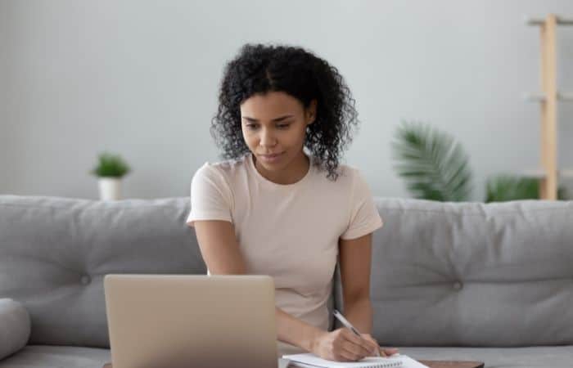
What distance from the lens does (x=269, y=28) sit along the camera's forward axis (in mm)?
4328

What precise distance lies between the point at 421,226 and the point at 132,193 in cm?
245

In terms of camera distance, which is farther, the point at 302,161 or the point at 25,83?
the point at 25,83

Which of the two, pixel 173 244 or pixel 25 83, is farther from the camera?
pixel 25 83

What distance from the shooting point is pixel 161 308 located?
129cm

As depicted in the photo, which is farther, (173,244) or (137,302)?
(173,244)

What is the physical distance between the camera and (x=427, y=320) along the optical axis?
2.15 m

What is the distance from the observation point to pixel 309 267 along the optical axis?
5.94 feet

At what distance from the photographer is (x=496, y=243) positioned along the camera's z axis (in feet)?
7.22

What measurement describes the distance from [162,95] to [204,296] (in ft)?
10.3

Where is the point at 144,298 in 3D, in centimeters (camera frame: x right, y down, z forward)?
(-22, 18, 128)

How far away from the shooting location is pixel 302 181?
1.86m

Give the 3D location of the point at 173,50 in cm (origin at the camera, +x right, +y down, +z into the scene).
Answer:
(-58, -69, 430)

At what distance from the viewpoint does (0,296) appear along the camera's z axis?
85.2 inches

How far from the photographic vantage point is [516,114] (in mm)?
4383

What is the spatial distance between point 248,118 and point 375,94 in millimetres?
2733

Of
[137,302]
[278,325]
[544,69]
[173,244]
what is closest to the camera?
[137,302]

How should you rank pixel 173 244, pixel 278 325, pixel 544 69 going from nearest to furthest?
1. pixel 278 325
2. pixel 173 244
3. pixel 544 69

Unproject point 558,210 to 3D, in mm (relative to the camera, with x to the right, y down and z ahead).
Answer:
(725, 71, 2230)

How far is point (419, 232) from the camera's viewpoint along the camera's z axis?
7.21 ft

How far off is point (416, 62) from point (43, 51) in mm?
1917

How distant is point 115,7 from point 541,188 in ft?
7.69

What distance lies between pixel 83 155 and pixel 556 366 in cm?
296
